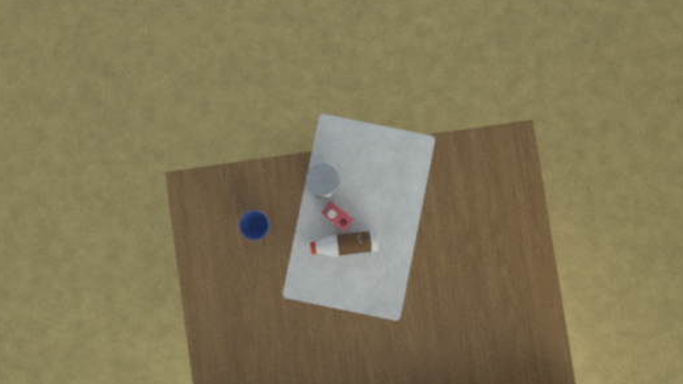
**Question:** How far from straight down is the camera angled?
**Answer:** 3 degrees

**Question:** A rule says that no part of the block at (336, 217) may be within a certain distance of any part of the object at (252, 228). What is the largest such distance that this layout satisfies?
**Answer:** 12.1 cm

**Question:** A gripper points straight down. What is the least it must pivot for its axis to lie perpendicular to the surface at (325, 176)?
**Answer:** 0 degrees

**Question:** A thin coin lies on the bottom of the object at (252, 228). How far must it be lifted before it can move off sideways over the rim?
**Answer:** 6.8 cm

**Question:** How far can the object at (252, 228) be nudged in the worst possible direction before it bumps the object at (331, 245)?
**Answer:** 10.3 cm

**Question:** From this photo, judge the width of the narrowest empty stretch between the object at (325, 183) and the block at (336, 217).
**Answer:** 0.9 cm

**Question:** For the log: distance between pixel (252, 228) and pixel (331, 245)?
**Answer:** 19.7 cm

